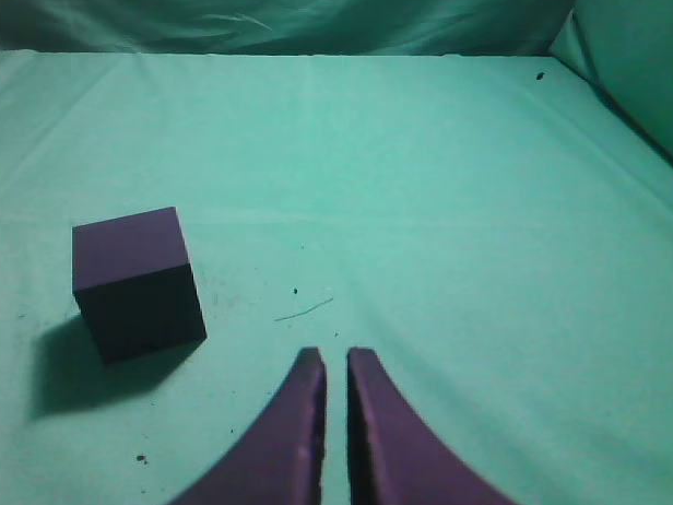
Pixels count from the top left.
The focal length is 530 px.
I'd like the distance from the camera to pixel (x=599, y=298). I need it in meters.
0.327 m
Which is nearer to the camera, would you say: pixel (x=286, y=125) or pixel (x=548, y=307)?
Pixel (x=548, y=307)
Depth of pixel (x=332, y=298) from the viewer? I need it in meters.
0.328 m
how much further back is pixel (x=422, y=19) compared to pixel (x=279, y=187)
I need it in meters.
0.230 m
How far is pixel (x=343, y=348) located from pixel (x=279, y=187)? I need it in meters.
0.172 m
Give the depth of pixel (x=343, y=348) relative to the camera. I need it in meters.
0.299 m
How far would I have to move to get from pixel (x=332, y=298) to pixel (x=422, y=19) in a straight line? I need it in meters.
0.469 m
